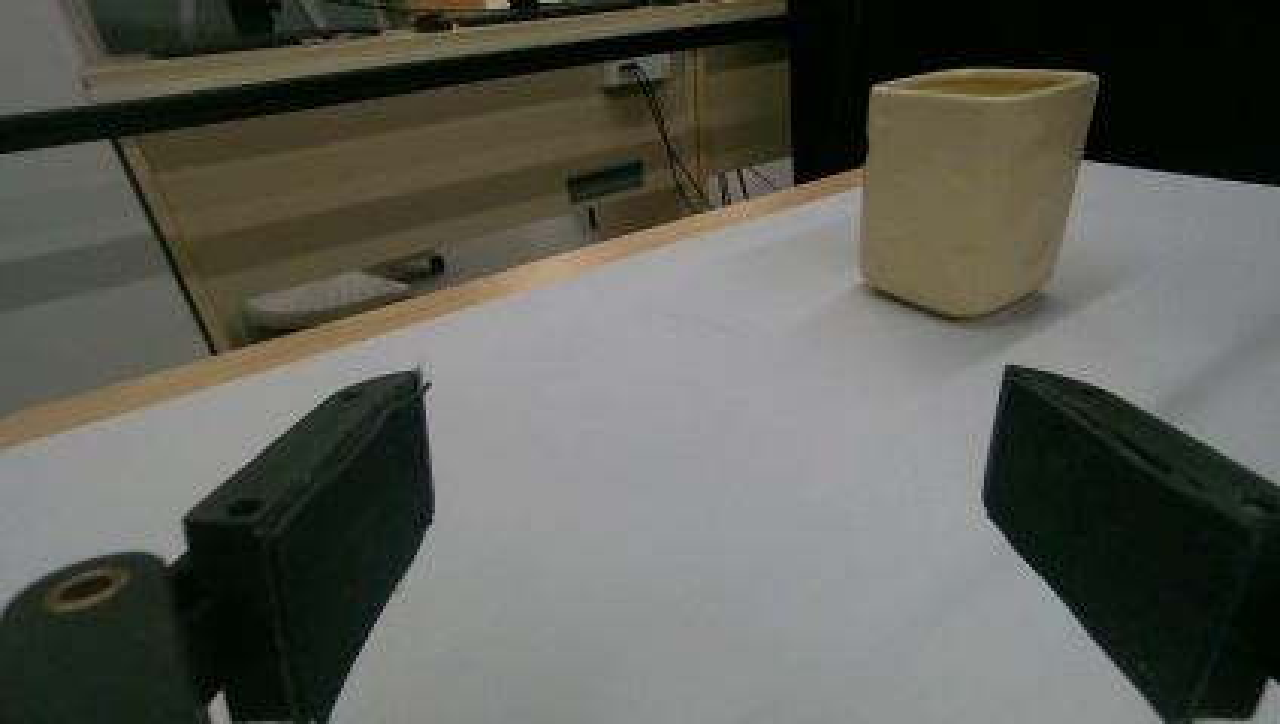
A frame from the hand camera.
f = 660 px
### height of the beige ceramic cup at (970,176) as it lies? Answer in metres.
Its top is 0.110 metres up.

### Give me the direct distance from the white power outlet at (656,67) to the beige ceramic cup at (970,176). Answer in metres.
Straight line: 1.336 metres.

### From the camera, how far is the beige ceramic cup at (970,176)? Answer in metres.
0.294 metres.

